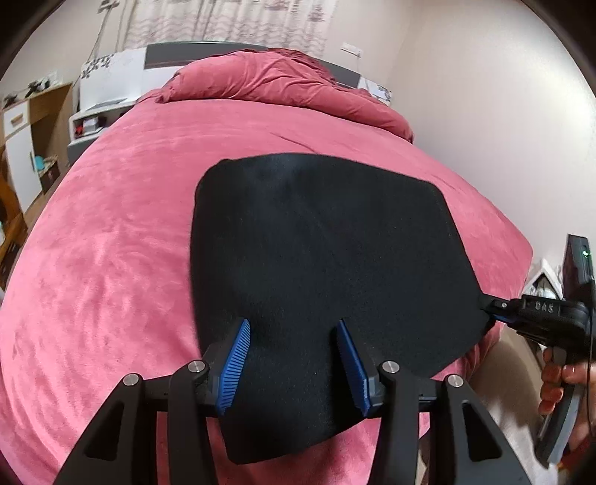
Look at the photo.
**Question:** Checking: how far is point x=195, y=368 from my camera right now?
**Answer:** 7.3 cm

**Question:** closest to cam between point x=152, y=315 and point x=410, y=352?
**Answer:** point x=410, y=352

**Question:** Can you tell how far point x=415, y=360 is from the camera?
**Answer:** 13.4 cm

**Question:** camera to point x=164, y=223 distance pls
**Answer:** 22.6 cm

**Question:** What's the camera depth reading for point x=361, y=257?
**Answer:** 16.8 cm

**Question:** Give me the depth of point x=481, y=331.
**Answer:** 15.9 cm

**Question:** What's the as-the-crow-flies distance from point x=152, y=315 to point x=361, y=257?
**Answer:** 17.2 cm

